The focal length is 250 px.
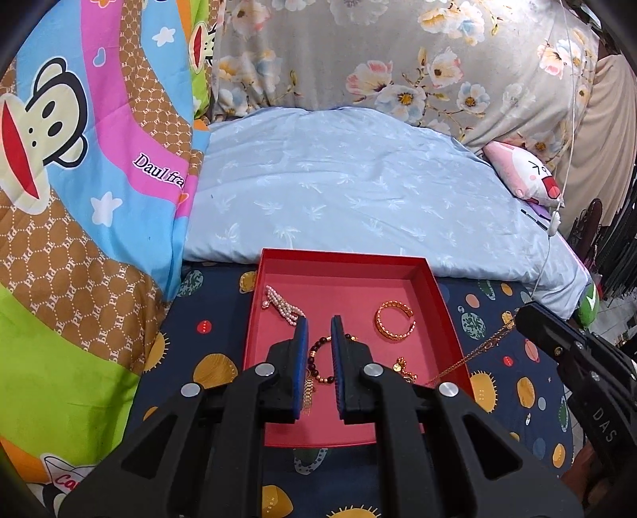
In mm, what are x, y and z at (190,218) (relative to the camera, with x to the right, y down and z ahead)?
(-213, -67, 363)

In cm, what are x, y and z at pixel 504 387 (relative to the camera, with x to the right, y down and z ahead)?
(27.2, 18.9, 24.5)

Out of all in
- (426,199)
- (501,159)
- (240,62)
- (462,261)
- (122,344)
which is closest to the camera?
(122,344)

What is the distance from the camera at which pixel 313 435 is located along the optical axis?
20.5 cm

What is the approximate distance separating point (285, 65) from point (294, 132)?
349mm

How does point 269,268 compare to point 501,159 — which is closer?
point 269,268

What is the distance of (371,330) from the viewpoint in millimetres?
308

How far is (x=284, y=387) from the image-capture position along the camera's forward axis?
0.07 meters

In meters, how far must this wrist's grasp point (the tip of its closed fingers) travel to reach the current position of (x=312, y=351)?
0.16

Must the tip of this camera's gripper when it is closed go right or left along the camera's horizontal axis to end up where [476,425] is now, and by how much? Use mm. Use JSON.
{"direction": "right", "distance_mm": 44}

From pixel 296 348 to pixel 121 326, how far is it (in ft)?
0.86

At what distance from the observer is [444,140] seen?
35.81 inches

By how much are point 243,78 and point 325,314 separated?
3.181 feet

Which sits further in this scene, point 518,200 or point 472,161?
point 472,161

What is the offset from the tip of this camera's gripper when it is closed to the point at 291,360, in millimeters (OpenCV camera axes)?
(-10, 3, -44)

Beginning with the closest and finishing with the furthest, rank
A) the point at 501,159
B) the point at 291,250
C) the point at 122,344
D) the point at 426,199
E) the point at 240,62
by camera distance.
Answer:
the point at 122,344, the point at 291,250, the point at 426,199, the point at 240,62, the point at 501,159

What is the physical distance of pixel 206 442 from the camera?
0.06 m

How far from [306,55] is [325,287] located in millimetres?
895

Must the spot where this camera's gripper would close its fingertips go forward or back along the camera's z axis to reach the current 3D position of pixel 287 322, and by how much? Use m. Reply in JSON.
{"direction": "forward", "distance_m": 0.172}

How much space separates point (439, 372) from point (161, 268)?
1.284 feet

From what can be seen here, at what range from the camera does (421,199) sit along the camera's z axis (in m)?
0.52

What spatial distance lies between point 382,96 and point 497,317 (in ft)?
3.04

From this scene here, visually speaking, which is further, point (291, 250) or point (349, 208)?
point (349, 208)

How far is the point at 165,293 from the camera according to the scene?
296mm

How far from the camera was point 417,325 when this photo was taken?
1.044 feet

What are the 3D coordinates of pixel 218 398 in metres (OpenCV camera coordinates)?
(-0.034, 0.048, 0.069)

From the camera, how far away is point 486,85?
2.195 ft
